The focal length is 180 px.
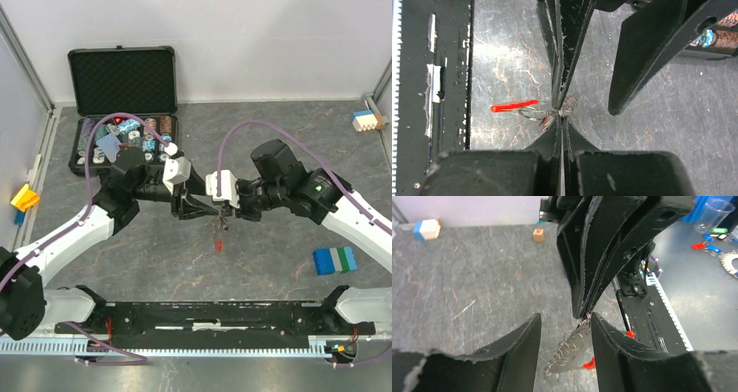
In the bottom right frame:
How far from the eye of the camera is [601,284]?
136 millimetres

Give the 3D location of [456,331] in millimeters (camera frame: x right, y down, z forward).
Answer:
(-255, 84, 400)

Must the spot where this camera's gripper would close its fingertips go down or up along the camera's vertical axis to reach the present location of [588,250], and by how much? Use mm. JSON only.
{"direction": "up", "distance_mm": 46}

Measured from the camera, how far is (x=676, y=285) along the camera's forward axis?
499 millimetres

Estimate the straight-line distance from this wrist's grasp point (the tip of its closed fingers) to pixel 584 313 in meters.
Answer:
0.02

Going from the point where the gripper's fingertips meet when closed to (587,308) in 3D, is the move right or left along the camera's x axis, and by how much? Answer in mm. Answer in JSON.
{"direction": "right", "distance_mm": 19}

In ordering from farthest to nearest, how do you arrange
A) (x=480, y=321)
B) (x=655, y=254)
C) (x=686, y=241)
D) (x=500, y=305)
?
(x=686, y=241) > (x=655, y=254) > (x=500, y=305) > (x=480, y=321)

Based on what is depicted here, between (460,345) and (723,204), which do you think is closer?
(460,345)

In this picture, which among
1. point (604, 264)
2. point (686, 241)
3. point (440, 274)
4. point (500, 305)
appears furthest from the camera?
point (686, 241)

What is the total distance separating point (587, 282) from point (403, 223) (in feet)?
2.77

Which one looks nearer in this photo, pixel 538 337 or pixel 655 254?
pixel 538 337

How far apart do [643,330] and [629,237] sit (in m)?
0.36

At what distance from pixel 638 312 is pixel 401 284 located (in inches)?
24.90

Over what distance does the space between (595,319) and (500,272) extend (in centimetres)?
44.9

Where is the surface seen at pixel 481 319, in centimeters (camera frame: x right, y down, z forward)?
(-20.6, 6.0, 42.0)

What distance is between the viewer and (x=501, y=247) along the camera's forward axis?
0.58m

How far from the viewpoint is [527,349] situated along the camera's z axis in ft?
0.31

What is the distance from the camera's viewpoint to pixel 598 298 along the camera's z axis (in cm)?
14.6

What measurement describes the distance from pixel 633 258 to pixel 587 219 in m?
0.40

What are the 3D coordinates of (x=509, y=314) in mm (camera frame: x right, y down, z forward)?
(-143, 48, 430)

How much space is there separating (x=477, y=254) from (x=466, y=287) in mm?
133

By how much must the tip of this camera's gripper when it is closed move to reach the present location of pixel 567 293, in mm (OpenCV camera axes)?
(0, -22, 324)

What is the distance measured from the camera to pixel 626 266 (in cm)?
48.4

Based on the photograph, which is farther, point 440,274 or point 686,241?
point 686,241

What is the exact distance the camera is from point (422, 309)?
0.43 meters

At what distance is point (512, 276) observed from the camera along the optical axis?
1.655 ft

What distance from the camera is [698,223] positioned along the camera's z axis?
2.134ft
